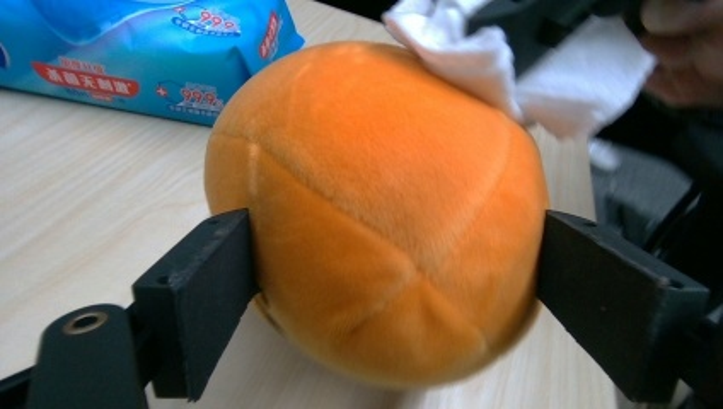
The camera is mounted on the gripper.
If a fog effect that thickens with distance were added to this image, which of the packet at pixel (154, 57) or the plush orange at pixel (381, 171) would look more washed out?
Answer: The packet.
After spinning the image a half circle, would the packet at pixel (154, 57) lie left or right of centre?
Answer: Right.
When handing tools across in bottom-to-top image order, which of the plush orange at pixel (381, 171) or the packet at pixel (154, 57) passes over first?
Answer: The plush orange.
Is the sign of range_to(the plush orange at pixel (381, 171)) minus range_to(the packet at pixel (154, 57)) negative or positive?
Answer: Negative.
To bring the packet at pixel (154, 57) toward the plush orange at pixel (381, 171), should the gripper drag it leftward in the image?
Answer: No.
